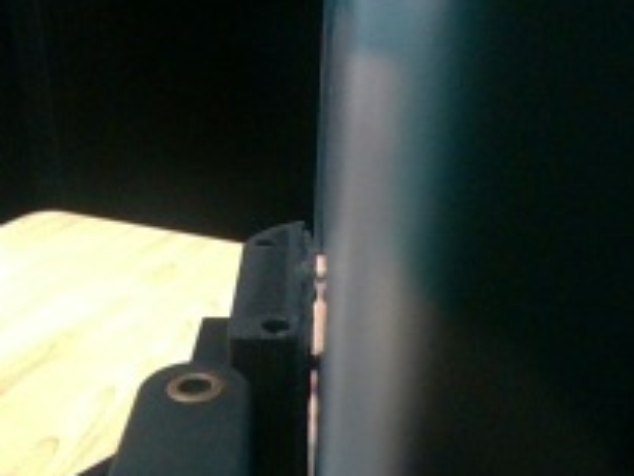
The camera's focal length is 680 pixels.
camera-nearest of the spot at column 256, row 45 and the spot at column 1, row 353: the spot at column 1, row 353
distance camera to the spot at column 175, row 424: 0.068 m
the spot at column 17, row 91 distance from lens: 1.350 m
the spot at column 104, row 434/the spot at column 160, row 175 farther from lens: the spot at column 160, row 175
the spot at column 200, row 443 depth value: 0.065 m
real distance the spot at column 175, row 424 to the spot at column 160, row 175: 1.307 m
